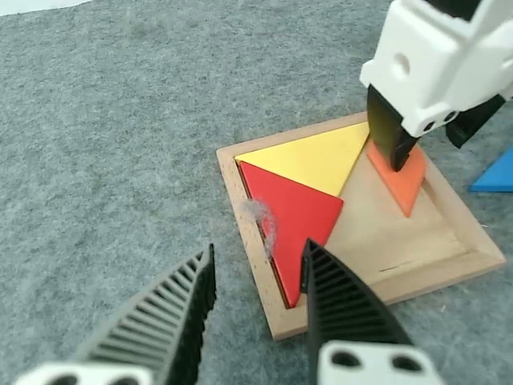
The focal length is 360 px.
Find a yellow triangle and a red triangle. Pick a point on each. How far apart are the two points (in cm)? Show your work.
Yellow triangle: pixel (319, 160), depth ≈ 22.3 cm
Red triangle: pixel (305, 212), depth ≈ 20.2 cm
Offset across the image ≈ 3.3 cm
Depth offset = 22.3 - 20.2 = 2.1 cm
Total distance = √(offset across the image² + depth offset²) = √(3.3² + 2.1²) = 3.9 cm
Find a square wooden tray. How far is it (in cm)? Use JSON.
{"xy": [410, 257], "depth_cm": 19.1}
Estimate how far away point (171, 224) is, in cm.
21.7
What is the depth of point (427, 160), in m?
0.217
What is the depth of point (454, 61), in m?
0.122
